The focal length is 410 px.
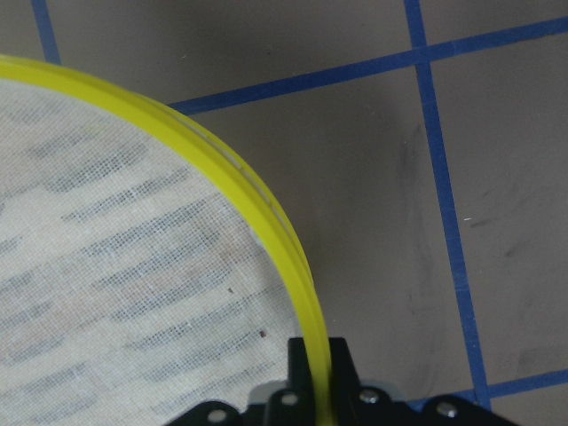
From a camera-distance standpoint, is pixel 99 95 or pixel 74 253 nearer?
pixel 99 95

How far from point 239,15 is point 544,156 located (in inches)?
8.83

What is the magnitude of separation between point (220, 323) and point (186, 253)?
0.102 ft

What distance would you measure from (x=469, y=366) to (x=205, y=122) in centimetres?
24.9

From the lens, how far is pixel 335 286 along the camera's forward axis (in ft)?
0.930

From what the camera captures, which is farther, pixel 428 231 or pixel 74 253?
pixel 428 231

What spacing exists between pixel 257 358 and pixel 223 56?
19.8 cm

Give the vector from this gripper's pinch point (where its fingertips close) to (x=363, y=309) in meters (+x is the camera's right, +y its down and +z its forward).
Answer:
(0.041, 0.009, 0.125)

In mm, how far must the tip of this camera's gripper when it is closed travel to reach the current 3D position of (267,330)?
24

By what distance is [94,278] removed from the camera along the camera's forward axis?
158 millimetres

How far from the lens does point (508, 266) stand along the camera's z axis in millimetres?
281

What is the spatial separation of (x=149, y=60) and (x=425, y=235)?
22.0cm

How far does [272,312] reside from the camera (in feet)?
0.514

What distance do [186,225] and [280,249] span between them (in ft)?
0.169

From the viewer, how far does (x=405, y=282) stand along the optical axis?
0.928 ft

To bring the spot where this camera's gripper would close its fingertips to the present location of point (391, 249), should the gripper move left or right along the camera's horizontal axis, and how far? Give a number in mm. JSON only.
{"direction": "right", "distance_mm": 59}

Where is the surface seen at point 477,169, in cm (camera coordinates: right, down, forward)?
(12.6, -2.7, 27.6)

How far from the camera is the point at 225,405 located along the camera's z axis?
10.8 centimetres

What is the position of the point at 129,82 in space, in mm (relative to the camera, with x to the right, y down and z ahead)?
(-107, -85, 274)

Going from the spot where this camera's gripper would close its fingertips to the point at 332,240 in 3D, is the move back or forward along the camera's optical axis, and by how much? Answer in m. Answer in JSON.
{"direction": "forward", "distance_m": 0.121}

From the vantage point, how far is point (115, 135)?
5.65 inches

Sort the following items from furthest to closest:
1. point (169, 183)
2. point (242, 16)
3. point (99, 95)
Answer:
point (242, 16) → point (169, 183) → point (99, 95)

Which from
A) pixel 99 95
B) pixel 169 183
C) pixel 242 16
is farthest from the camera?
pixel 242 16

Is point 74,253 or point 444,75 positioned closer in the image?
point 74,253

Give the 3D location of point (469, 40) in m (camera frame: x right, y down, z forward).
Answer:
(0.119, -0.112, 0.269)

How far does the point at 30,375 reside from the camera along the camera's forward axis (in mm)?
162

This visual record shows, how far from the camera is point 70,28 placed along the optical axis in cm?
27.1
